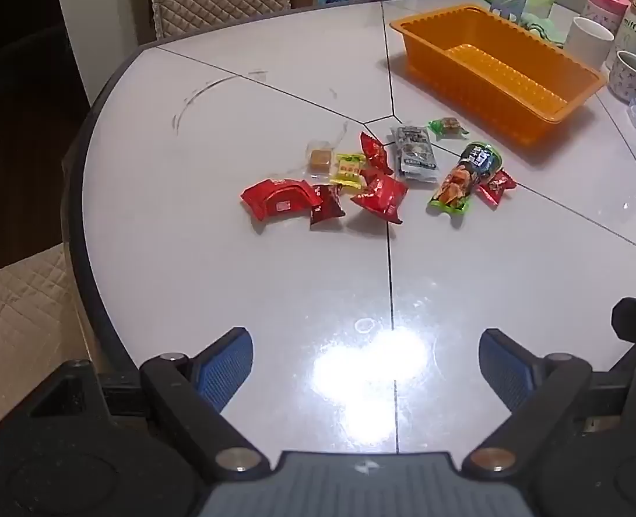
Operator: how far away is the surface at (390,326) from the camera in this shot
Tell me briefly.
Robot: From the viewpoint of this photo, the surface at (390,326) is 14.2 inches away.
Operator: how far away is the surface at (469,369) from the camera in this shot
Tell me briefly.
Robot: From the viewpoint of this photo, the surface at (469,369) is 13.2 inches away.
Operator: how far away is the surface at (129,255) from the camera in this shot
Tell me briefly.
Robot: From the viewpoint of this photo, the surface at (129,255) is 15.6 inches away.
